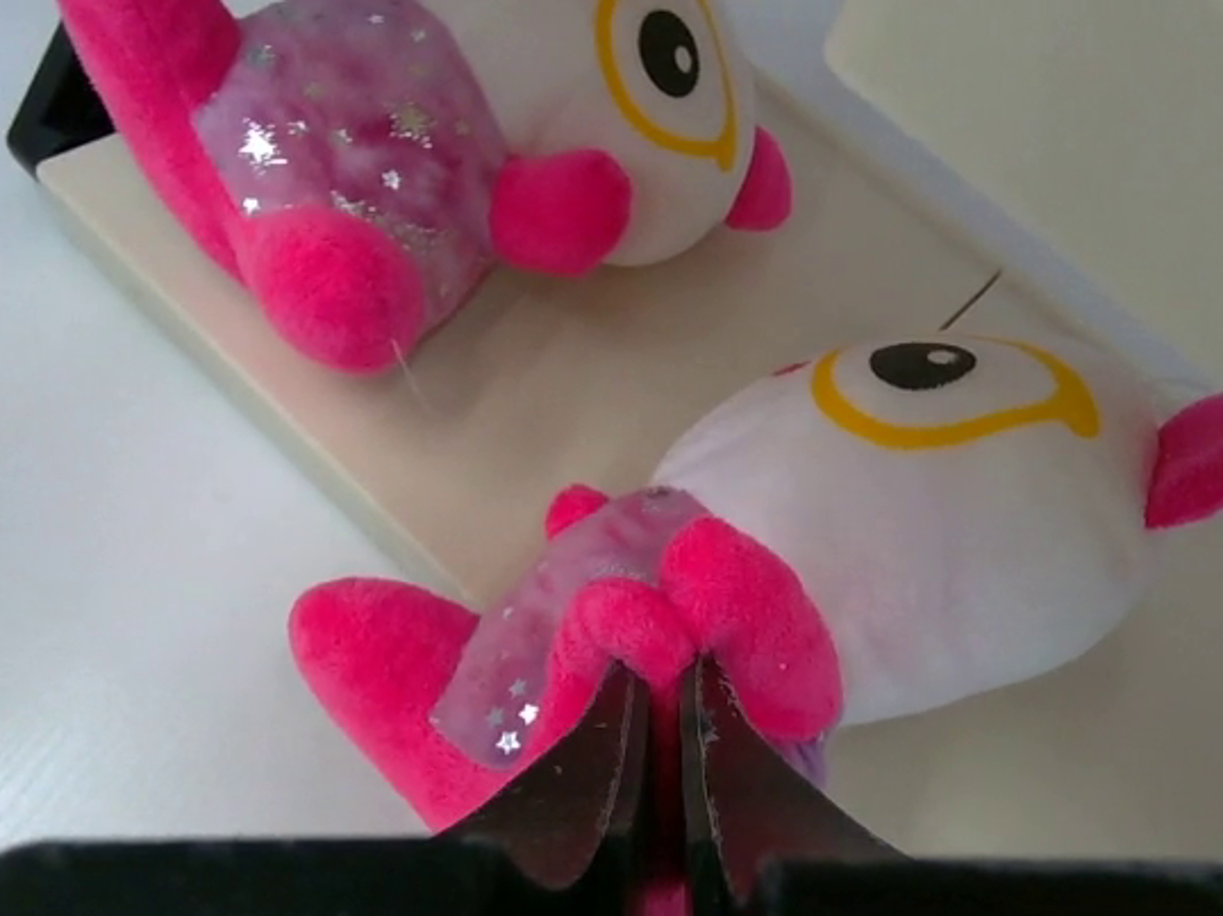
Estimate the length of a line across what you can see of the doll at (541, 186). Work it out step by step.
True span ≈ 19.0 cm
Edges: (155, 186), (789, 186)
Span in the image = 789 - 155 = 634 px
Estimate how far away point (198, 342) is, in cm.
25.9
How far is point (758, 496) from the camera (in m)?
0.175
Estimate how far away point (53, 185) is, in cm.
26.7
